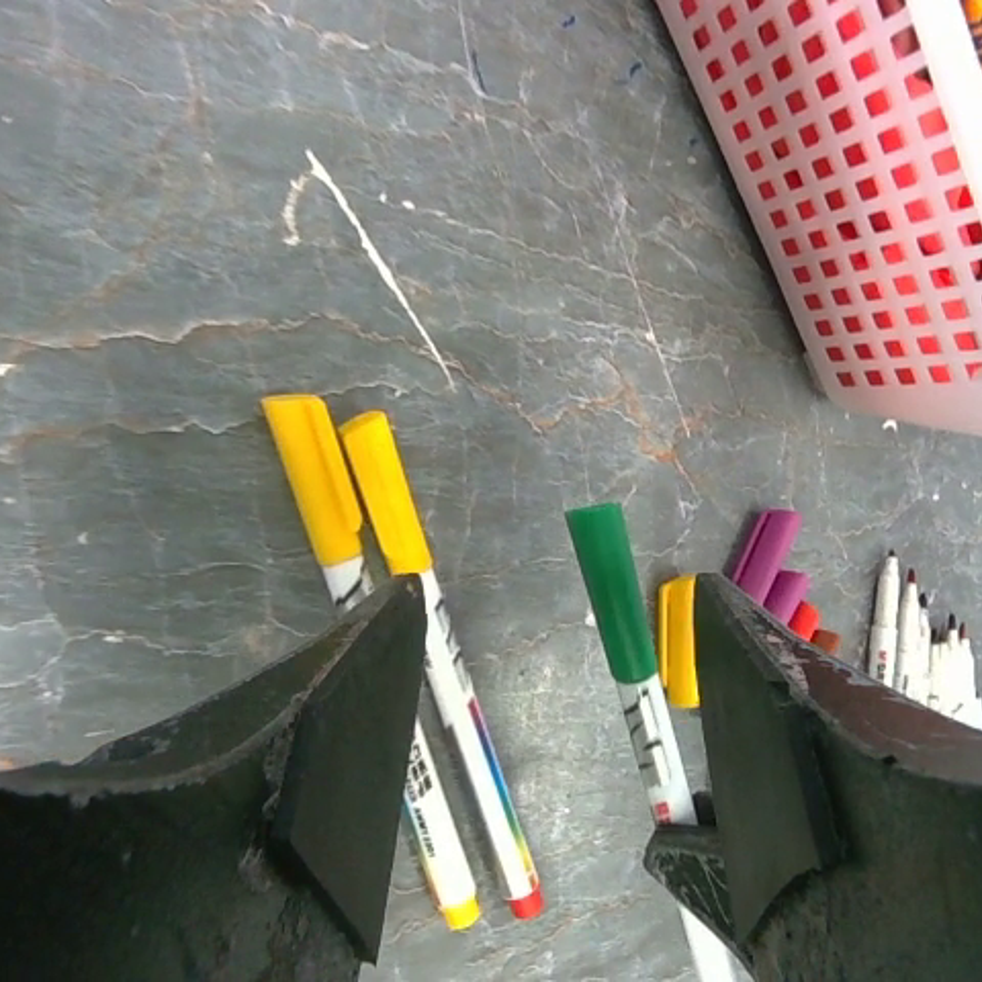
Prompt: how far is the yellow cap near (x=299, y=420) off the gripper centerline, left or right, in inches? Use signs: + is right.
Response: -2

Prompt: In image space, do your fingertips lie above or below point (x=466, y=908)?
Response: above

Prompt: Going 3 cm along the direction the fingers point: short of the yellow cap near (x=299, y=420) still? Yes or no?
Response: yes

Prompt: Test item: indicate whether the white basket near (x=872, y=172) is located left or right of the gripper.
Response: right

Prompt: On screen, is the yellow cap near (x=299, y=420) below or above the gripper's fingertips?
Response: above

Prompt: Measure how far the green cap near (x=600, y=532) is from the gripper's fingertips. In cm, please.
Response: 2

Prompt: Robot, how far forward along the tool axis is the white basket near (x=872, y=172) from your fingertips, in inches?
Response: 5

